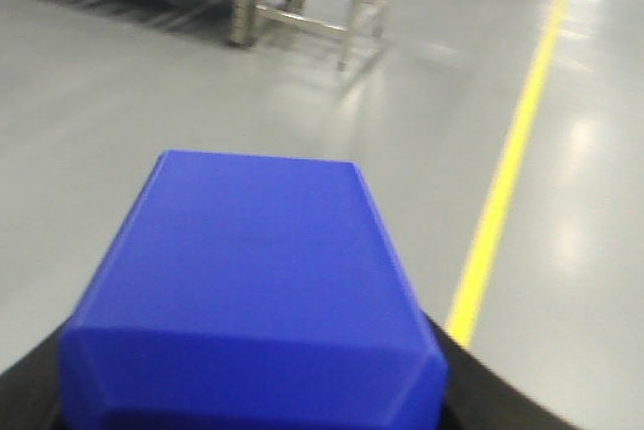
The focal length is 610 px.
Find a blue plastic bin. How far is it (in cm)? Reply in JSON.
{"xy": [252, 257], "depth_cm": 9.4}
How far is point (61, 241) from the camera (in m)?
1.65
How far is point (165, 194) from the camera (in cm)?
11.0
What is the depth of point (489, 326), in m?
1.54
